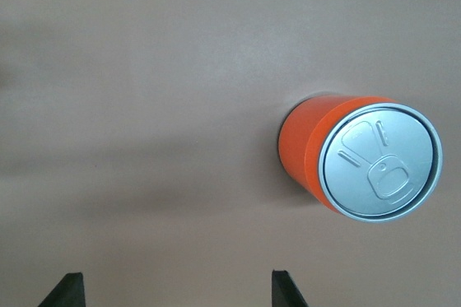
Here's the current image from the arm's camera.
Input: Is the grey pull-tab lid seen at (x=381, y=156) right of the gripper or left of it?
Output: Right
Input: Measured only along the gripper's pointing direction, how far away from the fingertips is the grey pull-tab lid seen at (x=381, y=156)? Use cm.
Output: 26.3 centimetres
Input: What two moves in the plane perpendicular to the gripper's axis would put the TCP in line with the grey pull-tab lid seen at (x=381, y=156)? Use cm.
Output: Right: 25.7 centimetres, up: 3.4 centimetres
